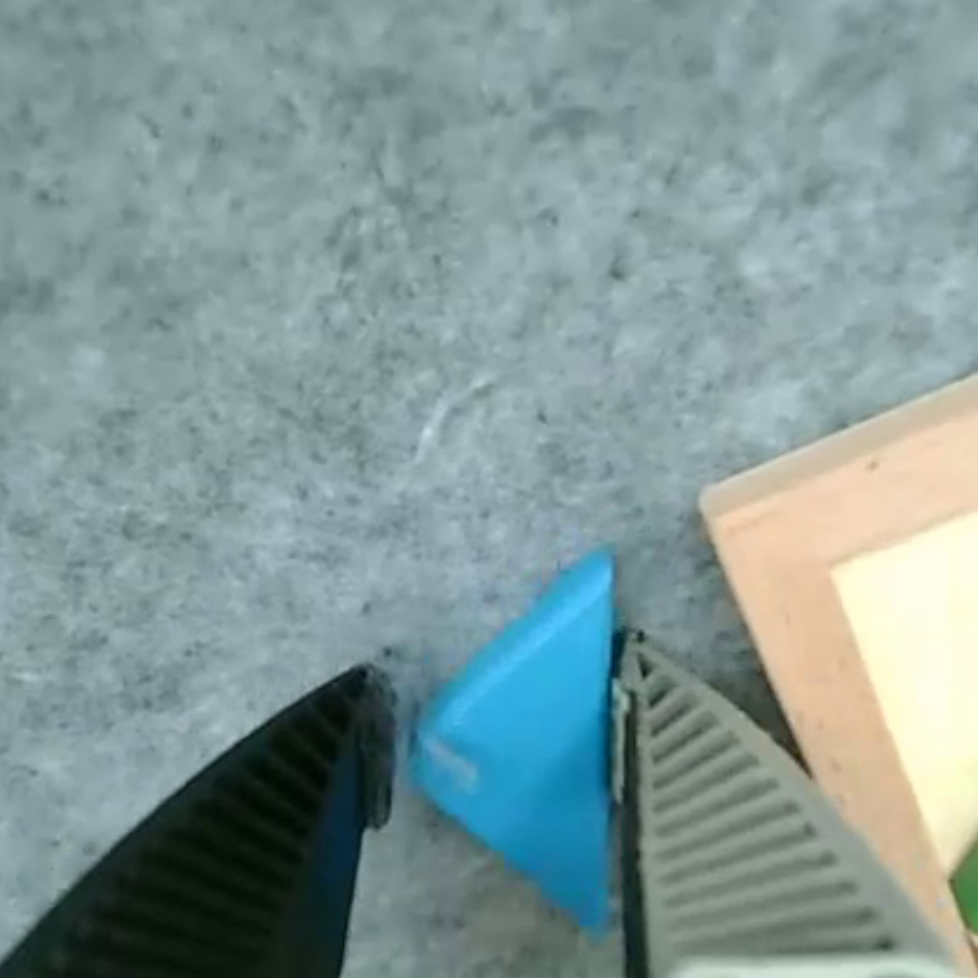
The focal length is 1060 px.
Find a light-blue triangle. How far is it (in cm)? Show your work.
Location: (533, 735)
Endpoints: (411, 739), (608, 741)
Size in pixels = √((608 − 411)² + (741 − 739)²) = 197 px
Physical size ≈ 2.1 cm
Distance from the camera = focal length × physical size / size in pixels = 1060 × 2.1 / 197 = 11.3 cm
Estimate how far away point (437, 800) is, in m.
0.113
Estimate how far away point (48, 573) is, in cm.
10.9
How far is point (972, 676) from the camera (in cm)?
11.0
